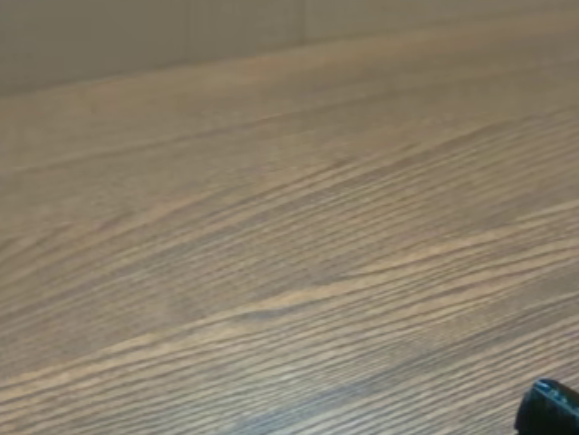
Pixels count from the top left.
Operator: Could you tell me how far apart the surface at (346, 387) and the surface at (387, 171) really are? Report lengths in millimeters. Roughly is fine.
Robot: about 216 mm
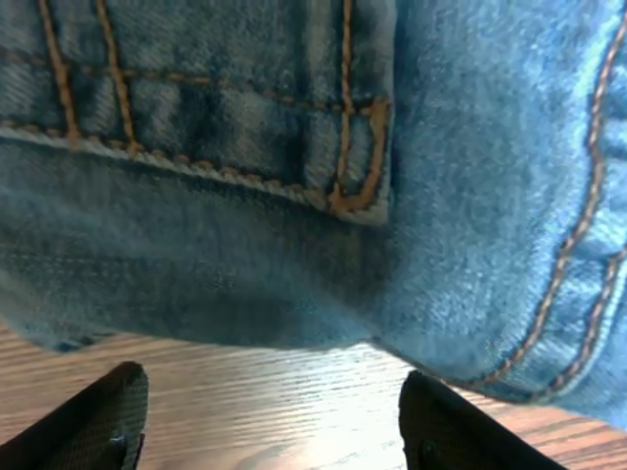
Operator: Could you tell me how far apart the surface at (179, 293) and the stitched denim at pixel (289, 196) really are? Report lengths in millimeters. Roughly is fine.
Robot: about 45 mm
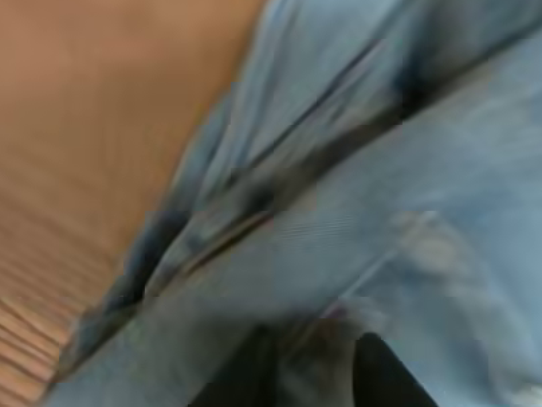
Operator: Could you tell me how far apart the jeans at pixel (493, 222) and the surface at (7, 62) really are? Report lengths in millimeters. Roughly is fine.
Robot: about 214 mm
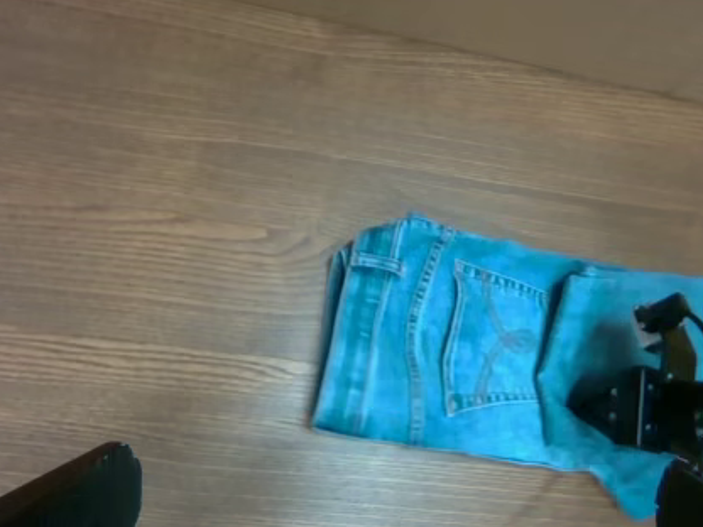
Operator: Could you tell me how far apart the surface at (431, 353) and the jeans at pixel (441, 347) really are? Report lengths in millimeters. Roughly is fine.
Robot: about 12 mm
